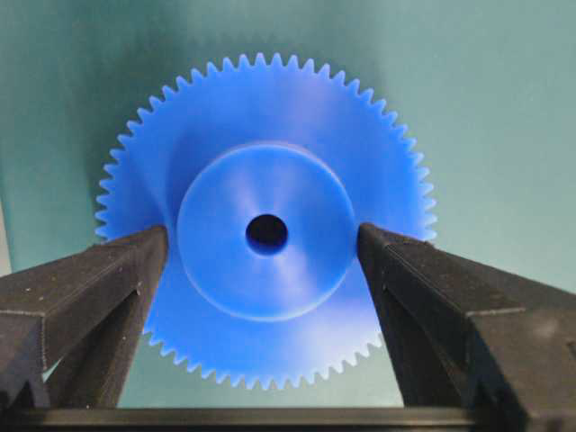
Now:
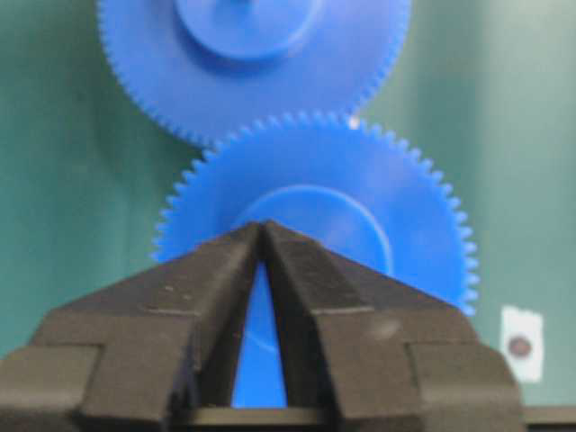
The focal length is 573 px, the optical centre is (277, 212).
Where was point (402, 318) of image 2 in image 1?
on the gripper
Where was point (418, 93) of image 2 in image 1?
out of view
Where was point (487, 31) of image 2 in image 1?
out of view
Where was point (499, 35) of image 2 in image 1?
out of view
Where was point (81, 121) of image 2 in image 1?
out of view
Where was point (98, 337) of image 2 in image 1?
on the gripper
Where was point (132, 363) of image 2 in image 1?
on the gripper
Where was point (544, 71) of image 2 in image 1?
out of view
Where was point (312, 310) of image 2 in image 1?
on the gripper
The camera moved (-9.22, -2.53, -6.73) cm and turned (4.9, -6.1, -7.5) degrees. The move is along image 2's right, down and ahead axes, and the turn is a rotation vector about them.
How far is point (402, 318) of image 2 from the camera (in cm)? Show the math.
Same point in image 1: it moves with the camera, so can't triangulate
Estimated depth ≈ 9.1 cm
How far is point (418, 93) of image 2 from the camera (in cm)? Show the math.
Same point in image 1: out of view, so can't triangulate
Estimated depth ≈ 23.9 cm
